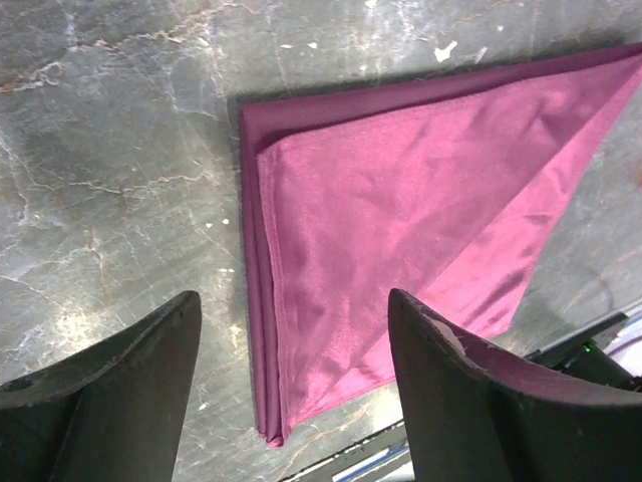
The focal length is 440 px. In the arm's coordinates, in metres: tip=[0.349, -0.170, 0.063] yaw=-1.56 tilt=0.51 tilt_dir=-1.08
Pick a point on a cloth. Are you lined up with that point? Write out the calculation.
Cloth: at (413, 178)
Spot straight below the gripper: (237, 218)
Offset right in the picture ≈ 0.090 m
Offset up in the picture ≈ 0.000 m
Picture right, in the arm's axes = (cos(yaw), sin(yaw)) = (cos(-1.56), sin(-1.56)) = (0.011, -1.000)
Picture up, in the arm's axes = (-sin(yaw), cos(yaw)) = (1.000, 0.011)
Move = offset right * picture right + offset up * picture up = 0.090 * (0.011, -1.000) + 0.000 * (1.000, 0.011) = (0.001, -0.090) m
Target = tip + move = (0.349, -0.170) + (0.001, -0.090) = (0.350, -0.260) m
Distance to move = sqrt(0.001^2 + (-0.090)^2) = 0.090 m
Lined up (within 0.02 m)? 0.090 >= 0.02, so no
